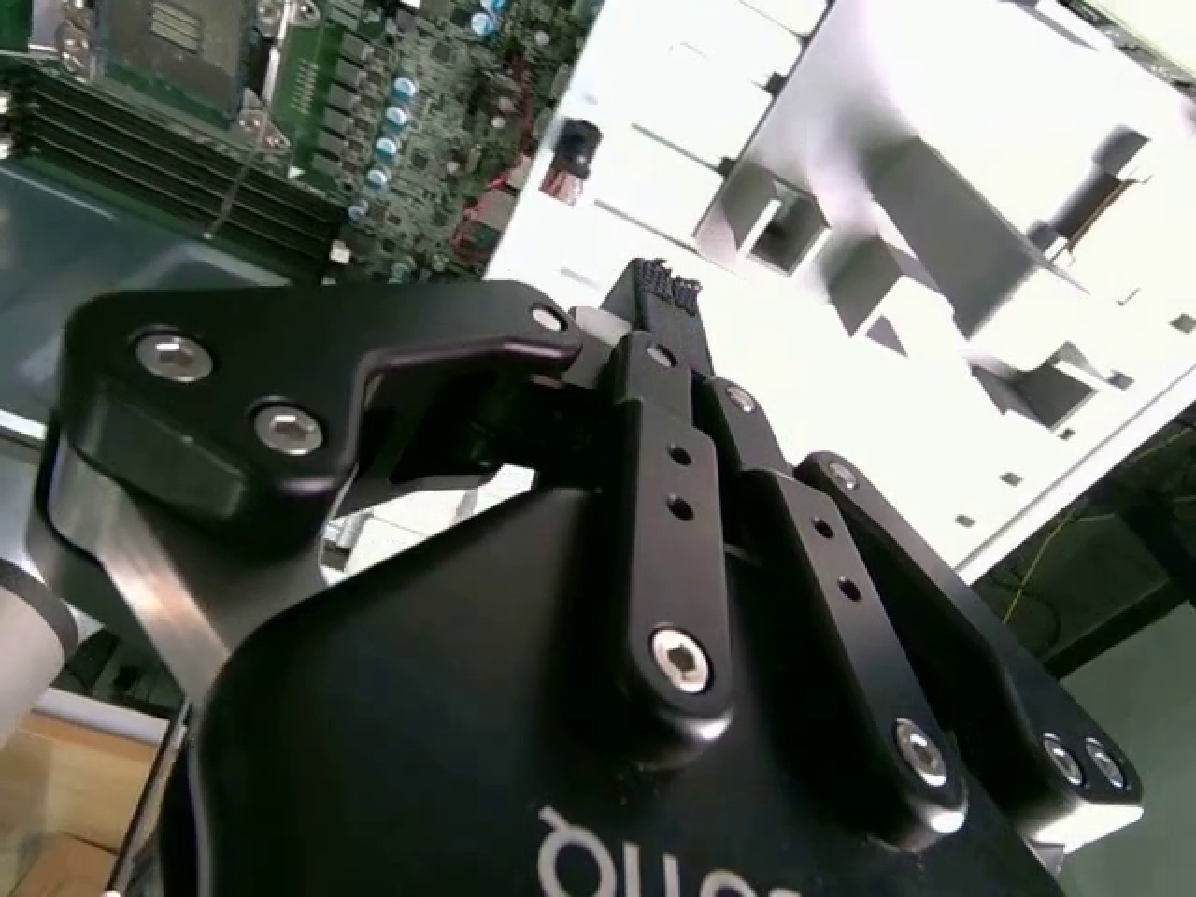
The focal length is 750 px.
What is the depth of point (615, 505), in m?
0.09
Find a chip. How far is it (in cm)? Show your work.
Location: (180, 45)
Edge pixels: (105, 60), (245, 60)
Apparent size = 245 − 105 = 140 px
True size ≈ 5.9 cm
Depth = focal length × true size ÷ apparent size = 750 × 5.9 ÷ 140 = 31.6 cm
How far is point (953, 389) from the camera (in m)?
0.41
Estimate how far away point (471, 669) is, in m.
0.07
